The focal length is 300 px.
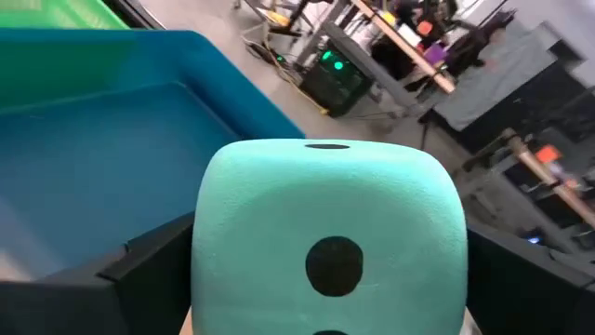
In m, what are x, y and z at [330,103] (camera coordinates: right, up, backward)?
(0.295, 0.599, -2.811)

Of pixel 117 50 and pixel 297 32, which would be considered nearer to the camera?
pixel 117 50

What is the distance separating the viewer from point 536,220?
9.507ft

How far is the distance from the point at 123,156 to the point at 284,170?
240mm

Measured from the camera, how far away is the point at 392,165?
0.260 ft

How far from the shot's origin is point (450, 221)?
0.256ft

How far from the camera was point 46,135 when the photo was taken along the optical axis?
234 mm

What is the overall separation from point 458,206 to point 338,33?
2.93 meters

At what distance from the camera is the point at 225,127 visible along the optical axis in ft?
1.22

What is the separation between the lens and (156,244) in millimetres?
74

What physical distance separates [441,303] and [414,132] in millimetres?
4095

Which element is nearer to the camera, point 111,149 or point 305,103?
point 111,149

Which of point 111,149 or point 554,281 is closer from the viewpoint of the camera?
point 554,281

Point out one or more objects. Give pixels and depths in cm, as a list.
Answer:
- green tray (56, 14): 30.1 cm
- blue tray (102, 140): 26.1 cm

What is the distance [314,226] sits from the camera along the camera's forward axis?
0.245 ft

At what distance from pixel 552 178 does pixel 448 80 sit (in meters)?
1.32

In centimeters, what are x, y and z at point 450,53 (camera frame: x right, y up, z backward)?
(133.0, 100.6, -263.6)

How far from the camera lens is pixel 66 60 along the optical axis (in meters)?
0.24
